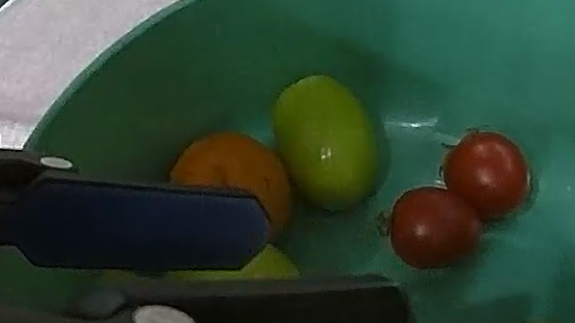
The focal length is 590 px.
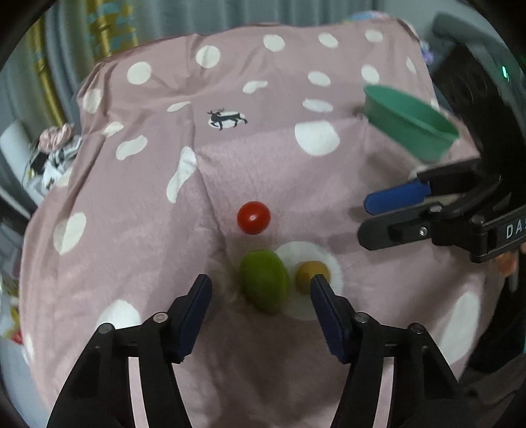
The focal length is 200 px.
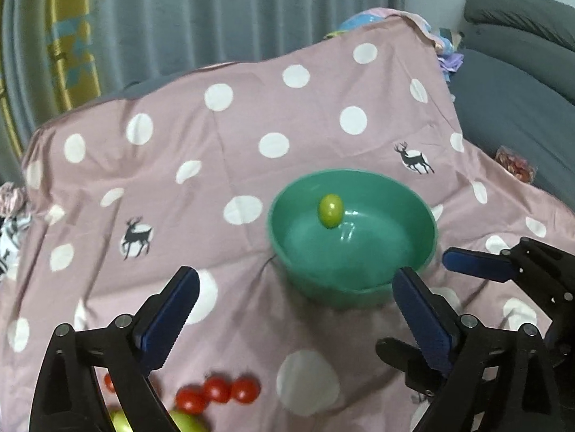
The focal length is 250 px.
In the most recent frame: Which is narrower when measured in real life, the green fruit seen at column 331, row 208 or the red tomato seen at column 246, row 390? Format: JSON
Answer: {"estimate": "red tomato"}
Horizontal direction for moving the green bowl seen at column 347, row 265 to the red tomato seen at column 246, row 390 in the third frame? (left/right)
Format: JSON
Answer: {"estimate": "left"}
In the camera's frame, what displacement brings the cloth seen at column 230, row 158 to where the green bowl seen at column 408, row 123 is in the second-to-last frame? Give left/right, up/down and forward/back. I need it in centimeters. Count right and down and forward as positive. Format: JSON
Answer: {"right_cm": 24.5, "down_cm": -6.6, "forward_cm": -2.0}
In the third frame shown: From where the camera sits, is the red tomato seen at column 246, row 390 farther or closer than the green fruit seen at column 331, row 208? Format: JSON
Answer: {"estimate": "closer"}
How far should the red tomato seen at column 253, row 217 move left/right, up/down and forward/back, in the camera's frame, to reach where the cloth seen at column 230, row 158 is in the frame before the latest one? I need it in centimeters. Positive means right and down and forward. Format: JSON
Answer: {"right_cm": -2.9, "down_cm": -7.1, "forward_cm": 5.5}
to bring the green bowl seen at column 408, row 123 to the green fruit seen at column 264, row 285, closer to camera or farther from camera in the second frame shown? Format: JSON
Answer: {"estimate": "closer"}
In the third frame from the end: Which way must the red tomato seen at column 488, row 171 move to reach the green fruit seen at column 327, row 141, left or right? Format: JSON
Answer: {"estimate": "left"}
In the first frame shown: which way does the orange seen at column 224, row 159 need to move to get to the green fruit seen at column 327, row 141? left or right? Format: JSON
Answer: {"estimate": "right"}
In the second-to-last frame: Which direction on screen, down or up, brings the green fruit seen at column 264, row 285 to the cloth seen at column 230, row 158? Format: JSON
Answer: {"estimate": "up"}
